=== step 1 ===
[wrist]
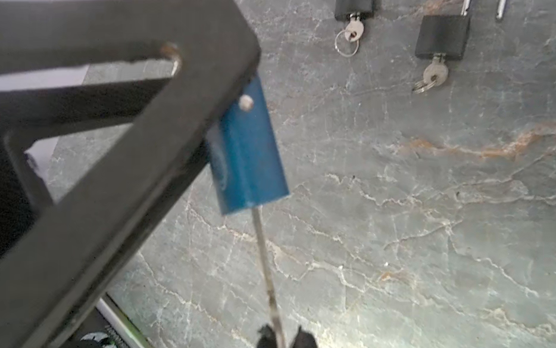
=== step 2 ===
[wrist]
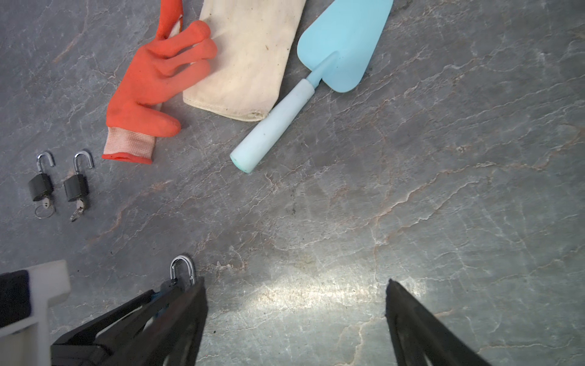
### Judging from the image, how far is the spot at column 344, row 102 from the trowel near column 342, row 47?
4.4 cm

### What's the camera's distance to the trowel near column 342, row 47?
18.7 cm

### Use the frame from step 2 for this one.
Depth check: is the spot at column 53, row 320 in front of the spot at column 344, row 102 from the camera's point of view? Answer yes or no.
no

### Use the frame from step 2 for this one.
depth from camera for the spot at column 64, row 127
31.0 cm

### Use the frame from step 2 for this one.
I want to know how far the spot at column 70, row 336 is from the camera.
18.0 cm

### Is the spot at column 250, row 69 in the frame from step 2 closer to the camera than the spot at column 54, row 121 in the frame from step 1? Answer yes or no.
no

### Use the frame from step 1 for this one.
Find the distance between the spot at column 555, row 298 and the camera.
23.0 cm

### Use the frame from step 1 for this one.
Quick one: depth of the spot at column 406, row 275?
27.4 cm

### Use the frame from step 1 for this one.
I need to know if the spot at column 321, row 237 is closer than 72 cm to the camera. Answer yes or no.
yes

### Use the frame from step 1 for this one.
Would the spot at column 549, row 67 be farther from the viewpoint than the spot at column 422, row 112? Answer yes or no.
no

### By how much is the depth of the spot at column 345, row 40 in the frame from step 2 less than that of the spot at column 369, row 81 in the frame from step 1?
12.3 cm

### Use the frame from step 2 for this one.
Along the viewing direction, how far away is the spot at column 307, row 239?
20.9 cm

